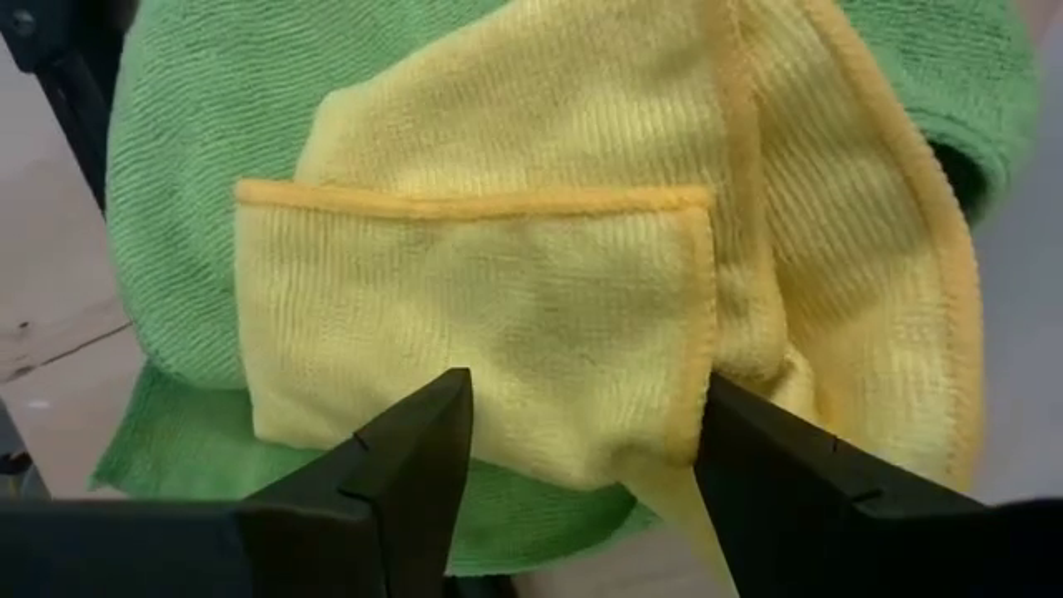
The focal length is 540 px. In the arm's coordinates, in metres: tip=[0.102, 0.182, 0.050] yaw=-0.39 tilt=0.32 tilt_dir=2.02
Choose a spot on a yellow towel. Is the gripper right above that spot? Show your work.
Yellow towel: pixel (548, 299)
Going straight down, the gripper lands at: (585, 397)
Error right in the picture: about -0.006 m
Error up in the picture: about 0.020 m
Picture right, in the arm's axes = (cos(yaw), sin(yaw)) = (cos(-0.39), sin(-0.39)) = (0.925, -0.380)
Picture up, in the arm's axes = (-sin(yaw), cos(yaw)) = (0.380, 0.925)
Move = error right * picture right + error up * picture up = -0.006 * (0.925, -0.380) + 0.020 * (0.380, 0.925) = (0.002, 0.021) m
Goal = tip + move = (0.102, 0.182) + (0.002, 0.021) = (0.104, 0.203) m
Length of the move = sqrt(0.002^2 + 0.021^2) = 0.021 m
Lined up (within 0.02 m)? 0.021 >= 0.02, so no
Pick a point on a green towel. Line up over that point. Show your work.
Green towel: pixel (216, 183)
Going straight down, the gripper lands at: (585, 397)
Error right in the picture: about -0.108 m
Error up in the picture: about 0.047 m
Picture right, in the arm's axes = (cos(yaw), sin(yaw)) = (cos(-0.39), sin(-0.39)) = (0.925, -0.380)
Picture up, in the arm's axes = (-sin(yaw), cos(yaw)) = (0.380, 0.925)
Move = error right * picture right + error up * picture up = -0.108 * (0.925, -0.380) + 0.047 * (0.380, 0.925) = (-0.082, 0.085) m
Goal = tip + move = (0.102, 0.182) + (-0.082, 0.085) = (0.020, 0.267) m
Length of the move = sqrt((-0.082)^2 + 0.085^2) = 0.118 m
Already lined up (within 0.02 m)? 0.118 >= 0.02, so no
